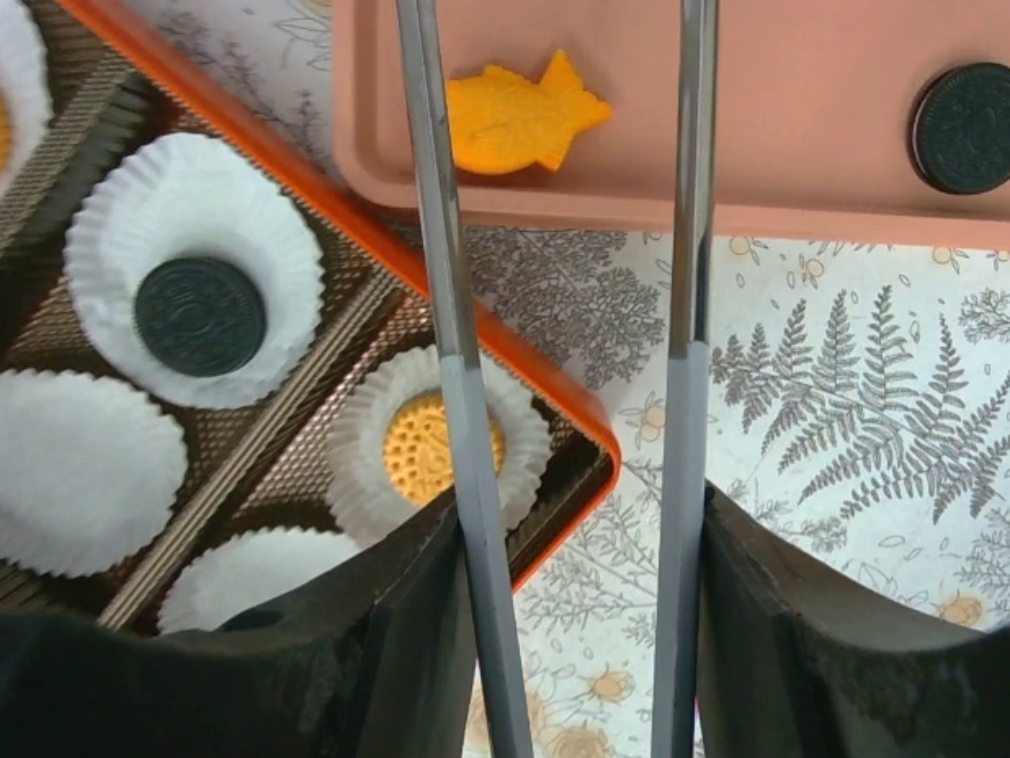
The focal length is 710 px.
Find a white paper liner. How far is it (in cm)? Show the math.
Position in the image: (43, 450)
Edge pixels: (8, 561), (76, 374)
Size in pixels = √((76 − 8)² + (561 − 374)²) = 199 px
Actual size ≈ 8.0 cm
Depth = focal length × actual size ÷ size in pixels = 710 × 8.0 ÷ 199 = 28.5 cm
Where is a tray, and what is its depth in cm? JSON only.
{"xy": [827, 64], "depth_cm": 26.1}
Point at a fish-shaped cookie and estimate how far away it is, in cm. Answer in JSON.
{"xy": [520, 118], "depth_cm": 24.0}
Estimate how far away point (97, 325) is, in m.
0.262
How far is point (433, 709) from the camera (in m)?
0.092
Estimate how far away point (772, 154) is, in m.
0.267
